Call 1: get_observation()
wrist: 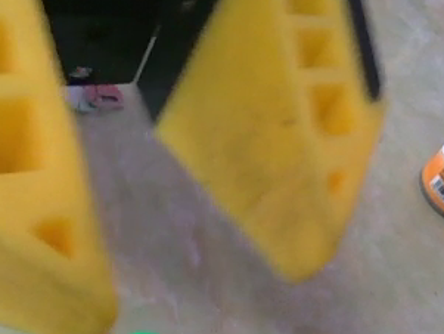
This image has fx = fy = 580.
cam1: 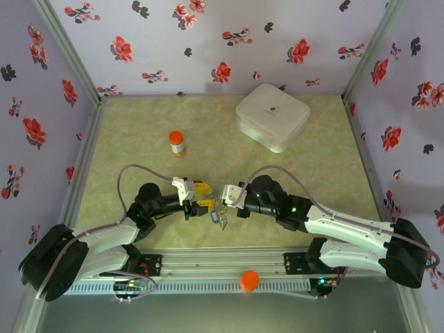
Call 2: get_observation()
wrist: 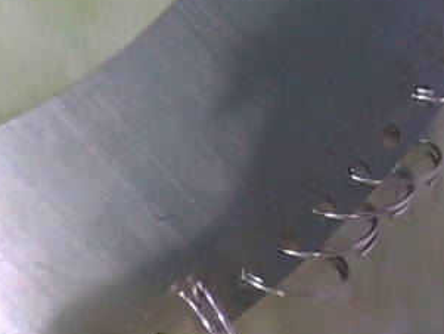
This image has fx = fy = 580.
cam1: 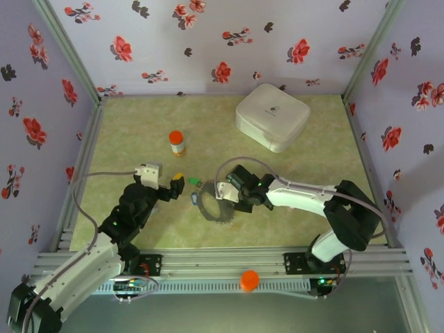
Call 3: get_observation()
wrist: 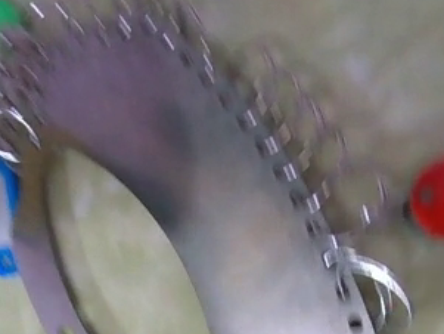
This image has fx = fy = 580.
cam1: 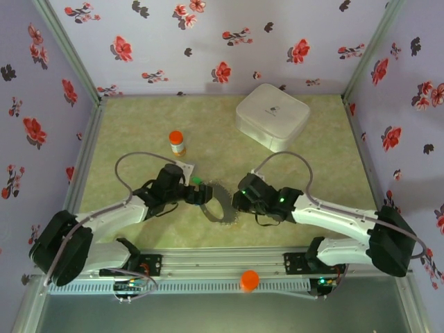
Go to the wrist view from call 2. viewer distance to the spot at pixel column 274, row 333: 12.1 cm
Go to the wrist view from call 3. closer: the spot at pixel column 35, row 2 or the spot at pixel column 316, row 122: The spot at pixel column 316, row 122
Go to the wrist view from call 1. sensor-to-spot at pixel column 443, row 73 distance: 50.9 cm
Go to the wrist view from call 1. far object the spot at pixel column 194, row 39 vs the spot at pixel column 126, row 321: The spot at pixel column 126, row 321
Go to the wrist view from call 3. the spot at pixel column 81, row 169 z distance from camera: 21.5 cm
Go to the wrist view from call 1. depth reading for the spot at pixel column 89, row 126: 33.8 cm
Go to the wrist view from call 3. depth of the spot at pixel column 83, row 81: 21.6 cm
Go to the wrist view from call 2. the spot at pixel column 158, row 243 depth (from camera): 10.4 cm
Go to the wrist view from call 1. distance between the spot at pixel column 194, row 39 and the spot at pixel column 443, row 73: 42.7 cm
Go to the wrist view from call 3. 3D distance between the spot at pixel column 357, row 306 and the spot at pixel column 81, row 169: 11.3 cm
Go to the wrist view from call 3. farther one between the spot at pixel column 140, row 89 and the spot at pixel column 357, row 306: The spot at pixel column 140, row 89
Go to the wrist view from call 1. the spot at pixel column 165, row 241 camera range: 30.4 cm
